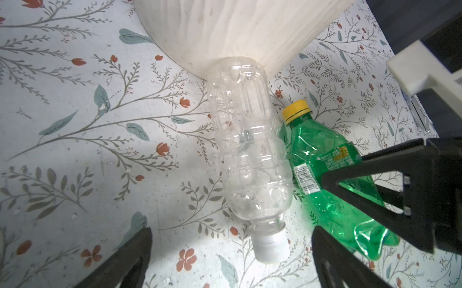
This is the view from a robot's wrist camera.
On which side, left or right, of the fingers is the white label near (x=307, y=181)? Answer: Going by the photo, right.
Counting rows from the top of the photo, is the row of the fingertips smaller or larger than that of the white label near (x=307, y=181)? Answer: The row number is larger for the fingertips.
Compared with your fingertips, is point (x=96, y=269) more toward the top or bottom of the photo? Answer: Point (x=96, y=269) is closer to the bottom edge than the fingertips.
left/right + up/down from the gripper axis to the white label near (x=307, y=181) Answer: Move the gripper 8.4 cm right and 2.6 cm down.
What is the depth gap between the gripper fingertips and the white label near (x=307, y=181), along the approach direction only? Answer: About 7.9 cm.
